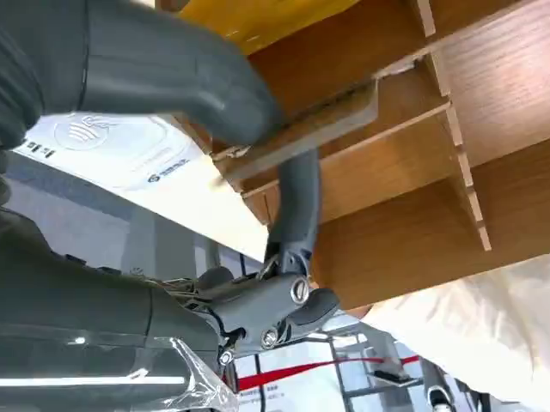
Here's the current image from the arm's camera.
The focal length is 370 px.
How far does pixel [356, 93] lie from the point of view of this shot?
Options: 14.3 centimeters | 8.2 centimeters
14.3 centimeters

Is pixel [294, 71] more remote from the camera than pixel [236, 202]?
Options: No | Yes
No

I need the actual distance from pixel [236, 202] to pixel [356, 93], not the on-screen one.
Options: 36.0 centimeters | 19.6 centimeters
19.6 centimeters

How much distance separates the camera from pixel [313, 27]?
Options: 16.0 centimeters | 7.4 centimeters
16.0 centimeters

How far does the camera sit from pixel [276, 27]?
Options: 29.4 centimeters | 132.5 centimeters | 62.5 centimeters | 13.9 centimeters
13.9 centimeters

